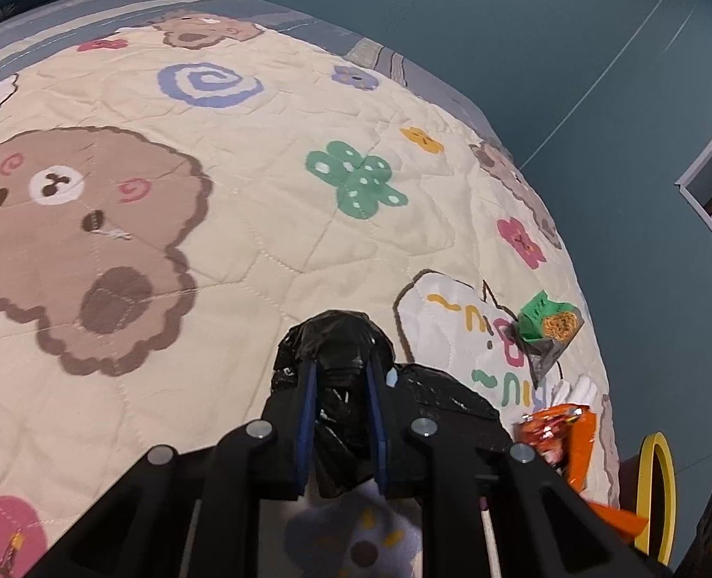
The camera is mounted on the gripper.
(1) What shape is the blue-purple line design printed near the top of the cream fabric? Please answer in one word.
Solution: Spiral
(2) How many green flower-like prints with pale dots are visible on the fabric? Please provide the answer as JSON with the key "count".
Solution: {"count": 1}
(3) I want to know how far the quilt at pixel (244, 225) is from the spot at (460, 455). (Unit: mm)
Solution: about 176 mm
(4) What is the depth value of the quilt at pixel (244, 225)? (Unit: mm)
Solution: about 191 mm
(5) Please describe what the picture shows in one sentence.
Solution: A black two-fingered gripper is positioned at a crumpled black plastic bag on a cream quilted cover printed with cartoon animals and flowers, with crumpled green and orange wrappers lying to the right.
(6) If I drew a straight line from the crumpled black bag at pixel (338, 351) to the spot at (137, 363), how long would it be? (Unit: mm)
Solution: about 93 mm
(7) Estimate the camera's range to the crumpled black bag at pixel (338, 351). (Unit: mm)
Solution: about 117 mm
